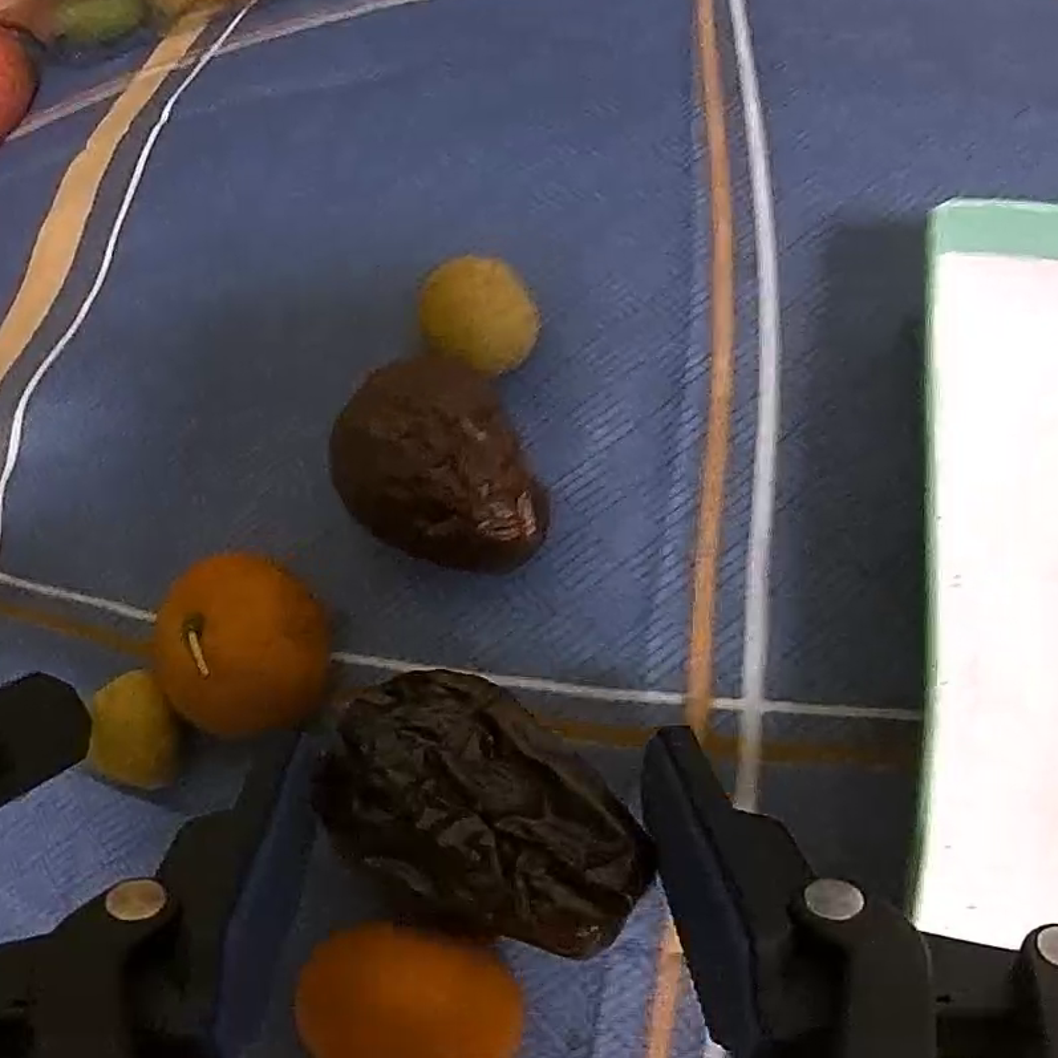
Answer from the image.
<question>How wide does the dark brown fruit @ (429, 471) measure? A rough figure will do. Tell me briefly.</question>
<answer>Maybe 33 millimetres.</answer>
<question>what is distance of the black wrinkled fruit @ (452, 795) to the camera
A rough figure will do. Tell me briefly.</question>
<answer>114 millimetres from the camera.</answer>
